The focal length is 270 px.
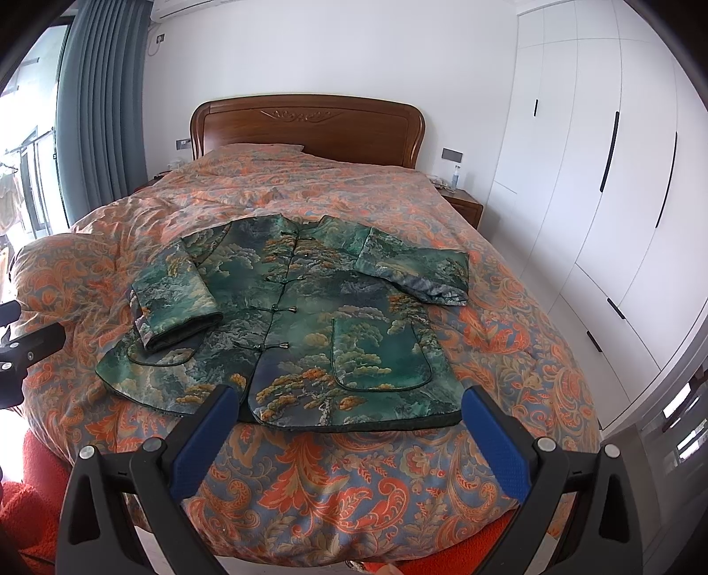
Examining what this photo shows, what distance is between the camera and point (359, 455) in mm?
305

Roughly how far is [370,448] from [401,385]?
0.094 m

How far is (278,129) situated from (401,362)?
2036mm

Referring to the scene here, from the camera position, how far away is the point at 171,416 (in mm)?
291

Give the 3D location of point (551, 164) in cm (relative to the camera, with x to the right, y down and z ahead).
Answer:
(136.9, -94.4, 126.3)

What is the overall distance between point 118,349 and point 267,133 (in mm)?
1981

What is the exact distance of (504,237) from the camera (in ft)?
6.227

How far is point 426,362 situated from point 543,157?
192.8 centimetres

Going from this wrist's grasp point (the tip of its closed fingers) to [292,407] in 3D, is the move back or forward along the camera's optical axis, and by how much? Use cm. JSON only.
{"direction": "forward", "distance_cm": 17.9}

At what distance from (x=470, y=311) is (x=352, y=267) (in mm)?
274

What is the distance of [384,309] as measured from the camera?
1.589 feet

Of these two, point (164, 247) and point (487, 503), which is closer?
point (487, 503)

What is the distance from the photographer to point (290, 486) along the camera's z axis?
0.864 feet

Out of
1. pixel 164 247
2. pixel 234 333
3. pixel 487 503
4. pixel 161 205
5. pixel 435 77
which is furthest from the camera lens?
pixel 435 77

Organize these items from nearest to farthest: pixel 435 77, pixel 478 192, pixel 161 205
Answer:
pixel 161 205 → pixel 435 77 → pixel 478 192

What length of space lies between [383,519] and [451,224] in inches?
37.17

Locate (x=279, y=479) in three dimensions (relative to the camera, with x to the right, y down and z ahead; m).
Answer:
(-0.080, 0.206, 0.267)

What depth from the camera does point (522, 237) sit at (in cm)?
165.9

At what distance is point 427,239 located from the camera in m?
0.786

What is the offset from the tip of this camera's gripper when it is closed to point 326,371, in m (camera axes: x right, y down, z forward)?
(-0.030, 0.055, 0.235)

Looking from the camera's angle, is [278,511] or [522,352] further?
[522,352]

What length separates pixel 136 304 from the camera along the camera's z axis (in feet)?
1.311

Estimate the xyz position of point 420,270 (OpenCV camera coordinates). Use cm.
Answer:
(15.3, -7.1, 55.9)

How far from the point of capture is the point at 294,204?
98.7cm

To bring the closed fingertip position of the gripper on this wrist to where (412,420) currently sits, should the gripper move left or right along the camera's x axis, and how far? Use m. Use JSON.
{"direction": "right", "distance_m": 0.076}

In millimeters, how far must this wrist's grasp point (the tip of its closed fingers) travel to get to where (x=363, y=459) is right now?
230

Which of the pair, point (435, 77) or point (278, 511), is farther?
point (435, 77)
